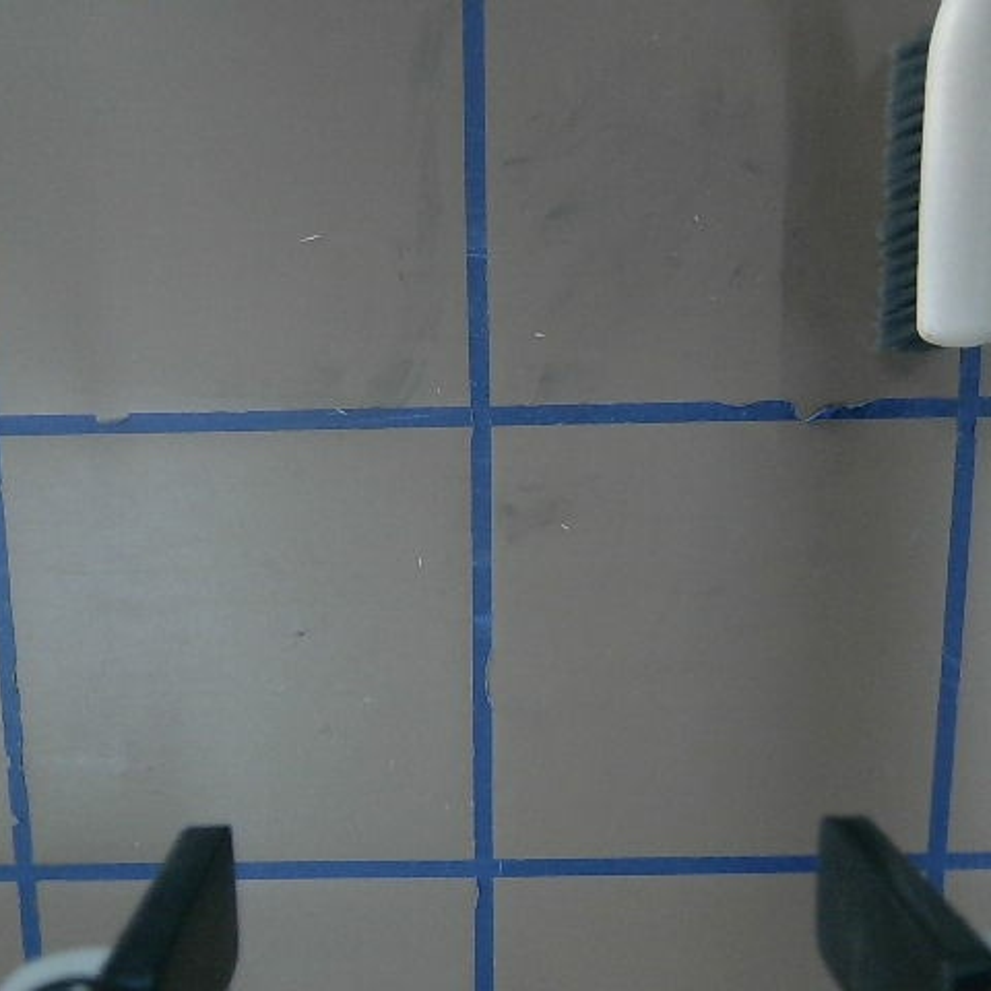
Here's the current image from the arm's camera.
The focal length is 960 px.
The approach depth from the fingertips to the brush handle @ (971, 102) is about 25.4 centimetres.
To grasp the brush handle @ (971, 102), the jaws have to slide right.
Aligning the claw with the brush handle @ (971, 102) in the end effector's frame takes 19.9 centimetres right and 19.5 centimetres up.
